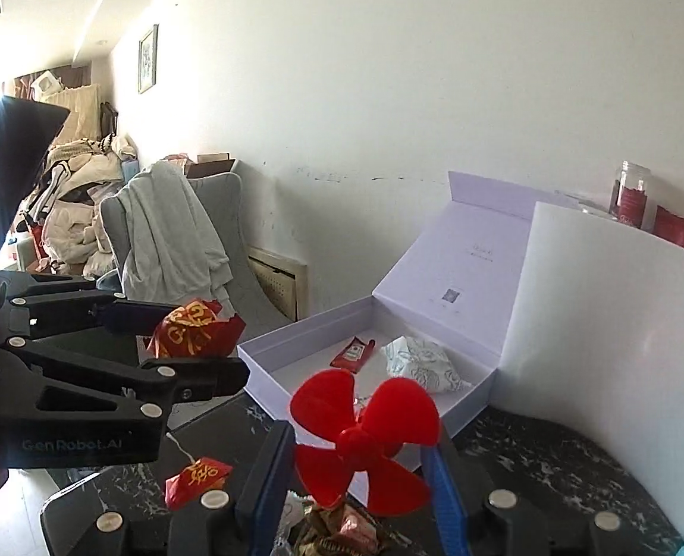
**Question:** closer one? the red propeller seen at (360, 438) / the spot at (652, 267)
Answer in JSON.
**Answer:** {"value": "red propeller seen at (360, 438)"}

